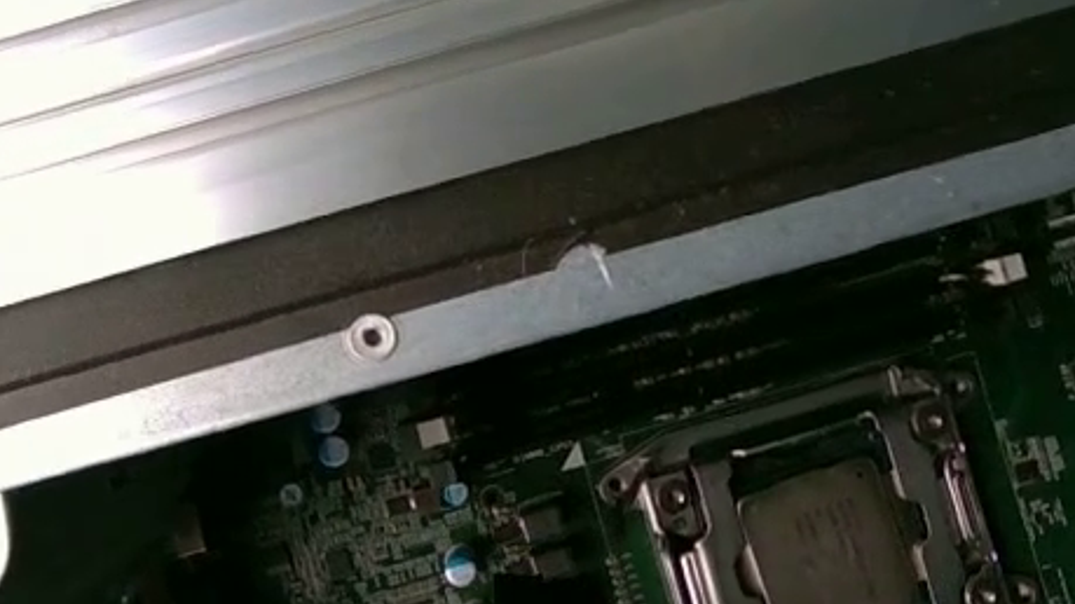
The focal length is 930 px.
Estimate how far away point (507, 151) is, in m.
0.272
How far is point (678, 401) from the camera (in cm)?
24.2
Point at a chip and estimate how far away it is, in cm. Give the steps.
Pixel: (823, 556)
Opposite edges: (759, 587), (905, 529)
Apparent span = sqrt((905 - 759)^2 + (587 - 529)^2) = 157 px
Physical span ≈ 4.0 cm
Depth = focal length * physical span / apparent span = 930 * 4.0 / 157 = 23.7 cm
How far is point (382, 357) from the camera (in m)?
0.096
